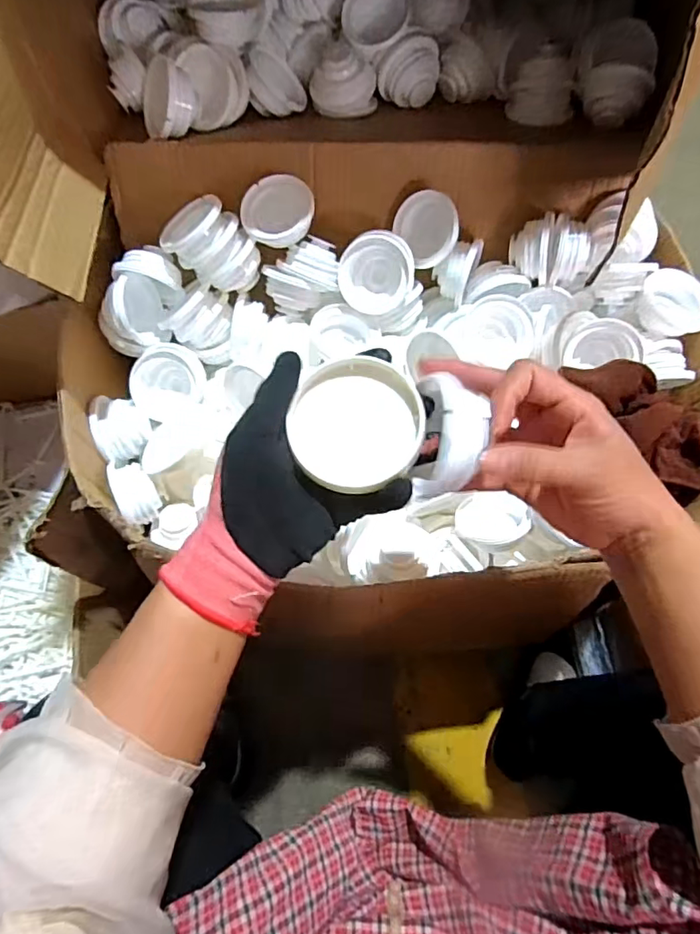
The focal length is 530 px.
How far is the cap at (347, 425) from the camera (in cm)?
31.6
